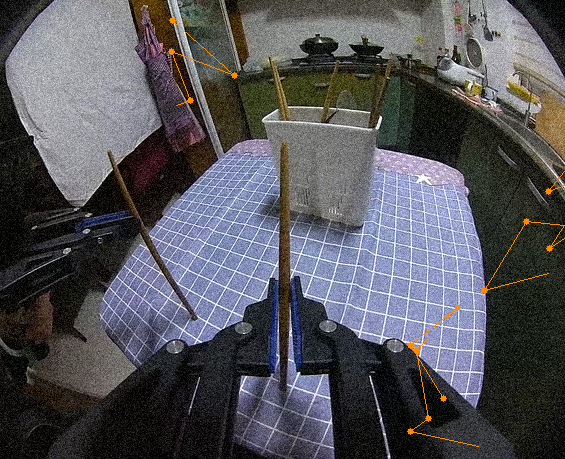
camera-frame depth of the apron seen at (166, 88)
Close to 35.1 inches.
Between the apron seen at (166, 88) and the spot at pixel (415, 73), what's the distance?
Somewhere around 64.1 inches.
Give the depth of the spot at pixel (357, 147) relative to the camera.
Looks like 8.5 inches.
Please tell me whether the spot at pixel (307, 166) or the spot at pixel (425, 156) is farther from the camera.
The spot at pixel (425, 156) is more distant.
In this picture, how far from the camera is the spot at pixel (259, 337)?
3.1 inches, roughly.
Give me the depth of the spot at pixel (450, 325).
Approximately 7.4 inches.
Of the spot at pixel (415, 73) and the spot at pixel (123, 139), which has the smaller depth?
The spot at pixel (123, 139) is in front.
